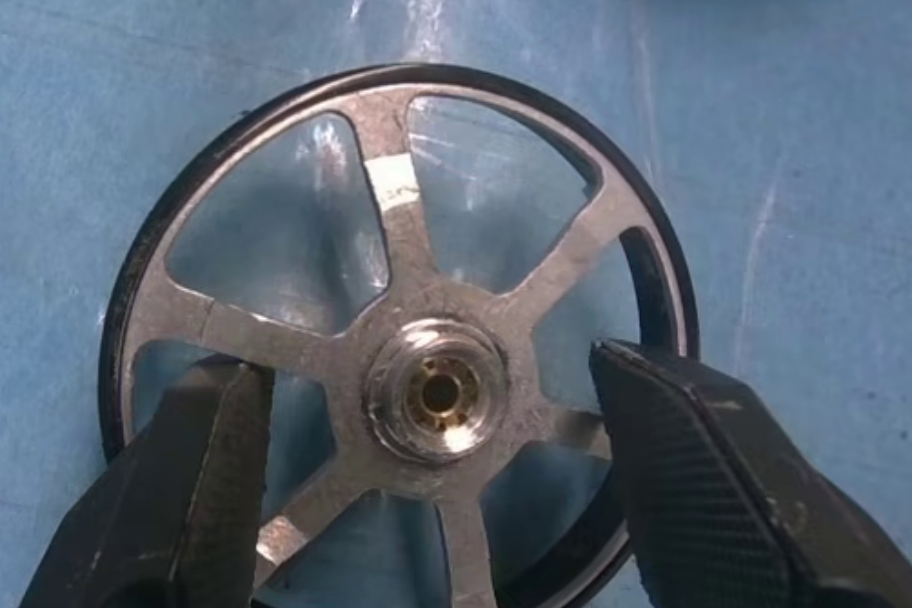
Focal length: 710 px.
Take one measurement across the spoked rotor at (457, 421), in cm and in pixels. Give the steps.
Actual size ≈ 8.9 cm
Opposite edges: (229, 129), (592, 594)
Size in pixels = √((592 - 229)² + (594 - 129)²) = 590 px
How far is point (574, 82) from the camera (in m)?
0.139
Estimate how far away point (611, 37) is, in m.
0.142
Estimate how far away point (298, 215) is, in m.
0.127
